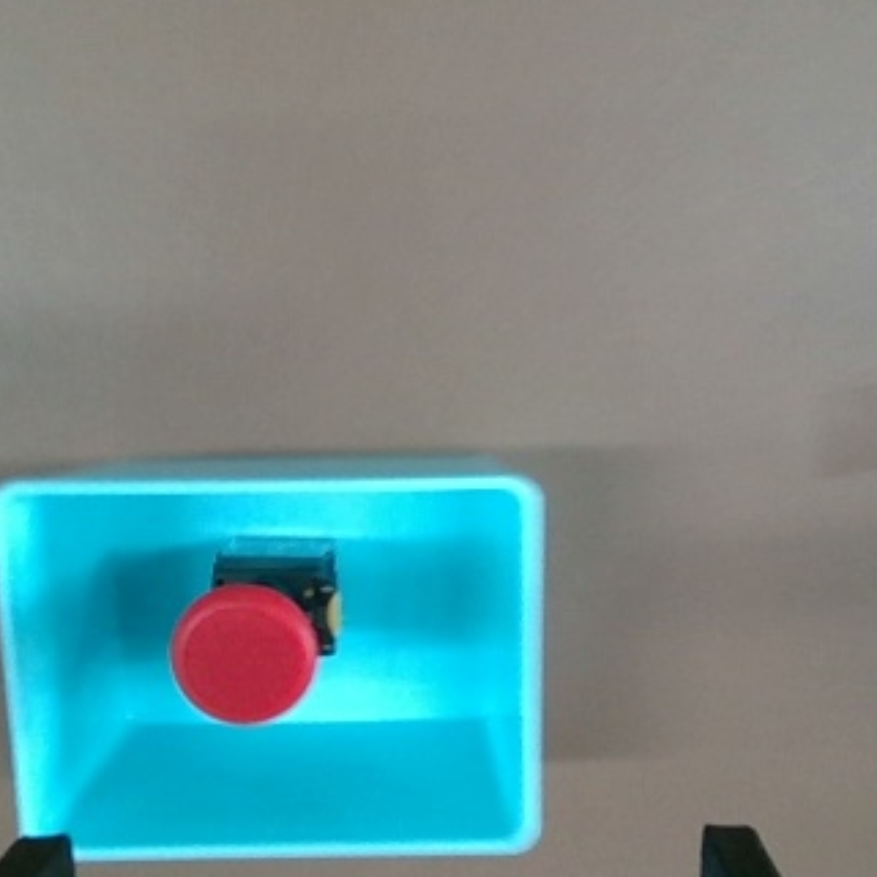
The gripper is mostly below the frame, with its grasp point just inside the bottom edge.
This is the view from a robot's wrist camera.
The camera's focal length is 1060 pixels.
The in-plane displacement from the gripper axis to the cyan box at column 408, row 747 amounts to 0.008 metres left and 0.050 metres down.
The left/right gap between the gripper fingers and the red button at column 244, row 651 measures 0.046 metres left.
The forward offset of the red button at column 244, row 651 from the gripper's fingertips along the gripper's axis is 0.112 metres.
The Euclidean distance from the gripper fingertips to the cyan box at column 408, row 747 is 0.189 metres.
